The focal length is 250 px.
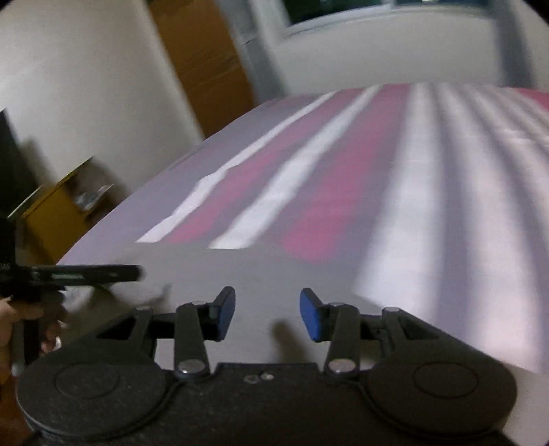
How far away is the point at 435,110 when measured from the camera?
17.63 inches

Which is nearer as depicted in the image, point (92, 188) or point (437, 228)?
point (437, 228)

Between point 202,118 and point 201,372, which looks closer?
point 201,372

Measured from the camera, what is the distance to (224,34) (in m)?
1.49

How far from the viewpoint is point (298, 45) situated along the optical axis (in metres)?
1.40

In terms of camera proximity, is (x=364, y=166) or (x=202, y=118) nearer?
(x=364, y=166)

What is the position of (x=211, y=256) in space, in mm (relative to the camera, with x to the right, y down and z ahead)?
(-62, 24, 285)

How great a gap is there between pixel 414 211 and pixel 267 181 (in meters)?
0.23

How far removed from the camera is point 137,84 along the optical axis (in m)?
1.71

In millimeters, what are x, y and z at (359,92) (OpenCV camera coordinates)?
(342, -517, 772)

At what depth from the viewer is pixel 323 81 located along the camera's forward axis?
150.2 cm

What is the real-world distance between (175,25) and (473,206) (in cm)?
248.9

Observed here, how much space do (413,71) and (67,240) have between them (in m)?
2.40

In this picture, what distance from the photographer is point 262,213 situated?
0.32 m

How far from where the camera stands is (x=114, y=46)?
4.667 ft

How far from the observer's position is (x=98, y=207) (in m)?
1.50

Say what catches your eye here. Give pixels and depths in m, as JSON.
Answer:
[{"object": "yellow cabinet", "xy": [58, 213], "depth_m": 1.149}]

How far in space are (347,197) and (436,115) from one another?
0.38m
